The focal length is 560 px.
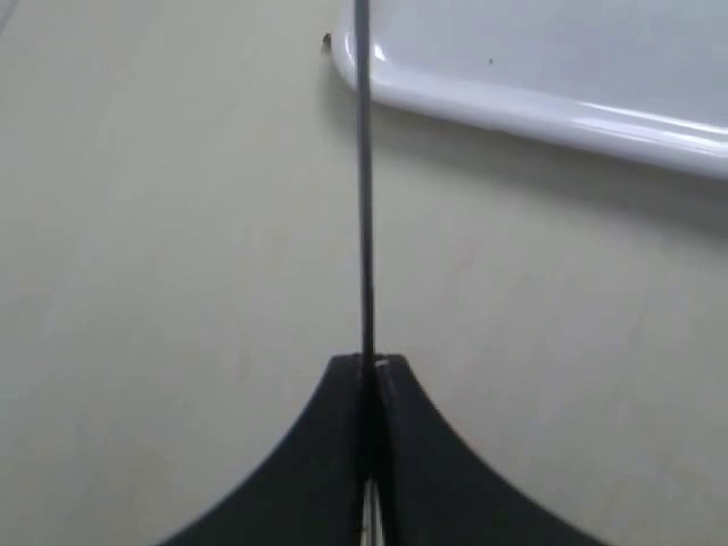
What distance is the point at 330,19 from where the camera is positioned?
22.8 cm

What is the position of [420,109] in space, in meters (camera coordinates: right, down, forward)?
(0.021, -0.049, 0.198)

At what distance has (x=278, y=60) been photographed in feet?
0.758

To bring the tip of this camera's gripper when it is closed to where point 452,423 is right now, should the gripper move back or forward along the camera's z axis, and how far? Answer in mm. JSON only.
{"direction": "forward", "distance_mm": 53}

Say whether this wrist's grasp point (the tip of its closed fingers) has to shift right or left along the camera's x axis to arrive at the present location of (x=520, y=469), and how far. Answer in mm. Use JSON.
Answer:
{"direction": "right", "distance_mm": 44}

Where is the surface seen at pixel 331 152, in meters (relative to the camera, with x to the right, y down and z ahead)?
(-0.011, -0.036, 0.211)

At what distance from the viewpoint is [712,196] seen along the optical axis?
16.5 cm

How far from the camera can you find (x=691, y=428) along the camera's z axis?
15.2 centimetres

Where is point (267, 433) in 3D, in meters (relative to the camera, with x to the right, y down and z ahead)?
(-0.032, 0.063, 0.191)

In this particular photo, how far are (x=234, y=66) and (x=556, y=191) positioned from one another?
142 millimetres

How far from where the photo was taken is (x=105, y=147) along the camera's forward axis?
0.251m

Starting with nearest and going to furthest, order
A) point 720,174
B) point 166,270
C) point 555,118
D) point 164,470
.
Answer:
point 720,174 < point 555,118 < point 164,470 < point 166,270

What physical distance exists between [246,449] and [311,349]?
4.0cm

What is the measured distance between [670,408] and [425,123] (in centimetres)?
11.8

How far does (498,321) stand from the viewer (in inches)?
6.90

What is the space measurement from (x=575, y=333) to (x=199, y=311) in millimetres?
133

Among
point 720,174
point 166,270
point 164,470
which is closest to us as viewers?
point 720,174

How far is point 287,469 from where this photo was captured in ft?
0.247

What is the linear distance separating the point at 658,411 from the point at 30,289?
0.795 ft

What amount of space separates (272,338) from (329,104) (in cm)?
9.2

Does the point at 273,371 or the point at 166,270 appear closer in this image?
the point at 273,371

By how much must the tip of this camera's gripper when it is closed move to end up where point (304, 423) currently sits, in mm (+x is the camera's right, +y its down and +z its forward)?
(-11, -4, -32)

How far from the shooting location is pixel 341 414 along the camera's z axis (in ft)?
0.295

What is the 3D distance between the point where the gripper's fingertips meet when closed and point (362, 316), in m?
0.069

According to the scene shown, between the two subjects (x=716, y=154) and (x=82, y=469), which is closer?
(x=716, y=154)

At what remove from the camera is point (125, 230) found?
23.4 cm

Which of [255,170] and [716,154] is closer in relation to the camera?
[716,154]
